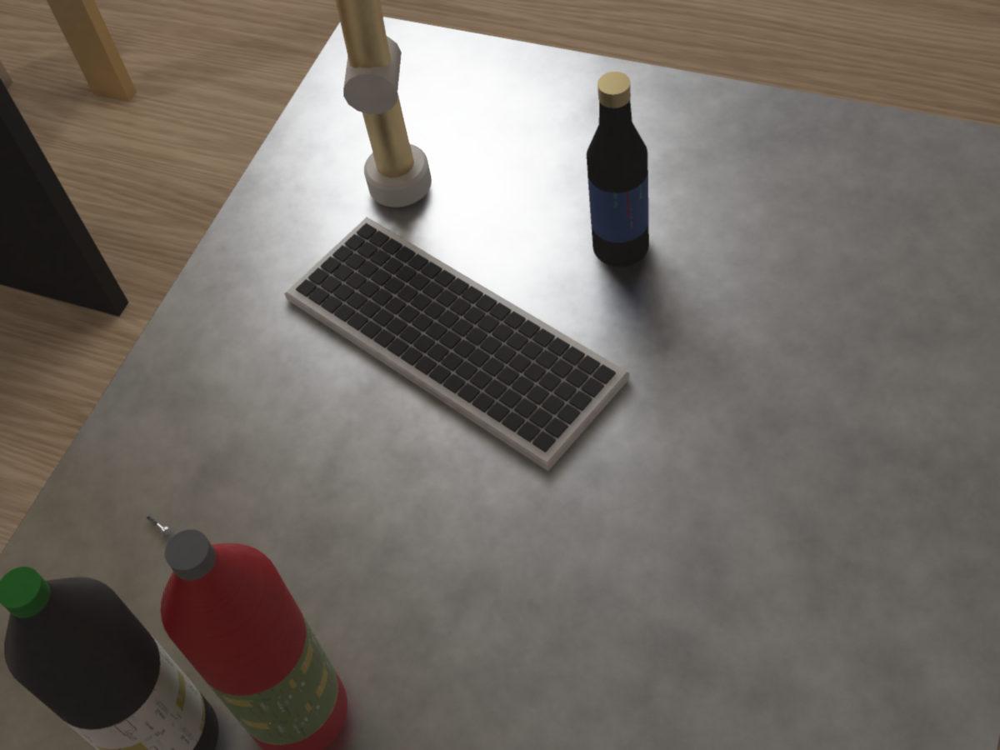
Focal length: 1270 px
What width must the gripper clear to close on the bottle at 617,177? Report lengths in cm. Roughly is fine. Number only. 6
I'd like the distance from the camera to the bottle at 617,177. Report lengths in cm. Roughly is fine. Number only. 122
